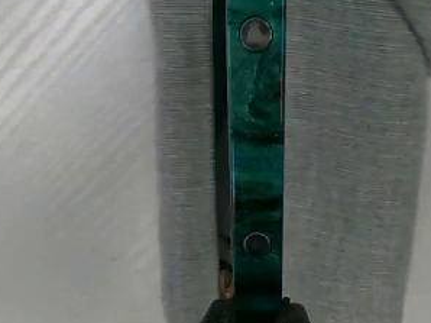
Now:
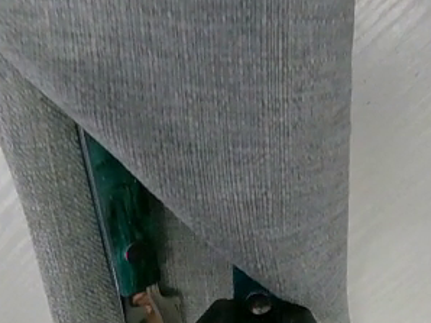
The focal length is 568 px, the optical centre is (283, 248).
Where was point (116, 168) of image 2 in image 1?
moved
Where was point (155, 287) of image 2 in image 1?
moved
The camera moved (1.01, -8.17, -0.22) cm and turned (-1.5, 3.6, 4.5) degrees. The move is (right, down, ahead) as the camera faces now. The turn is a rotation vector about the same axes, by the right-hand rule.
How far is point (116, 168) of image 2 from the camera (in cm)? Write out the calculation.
Same point in image 1: it moved, so can't triangulate
Estimated depth ≈ 13.8 cm
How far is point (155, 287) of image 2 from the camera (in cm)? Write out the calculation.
Same point in image 1: it moved, so can't triangulate
Estimated depth ≈ 15.7 cm
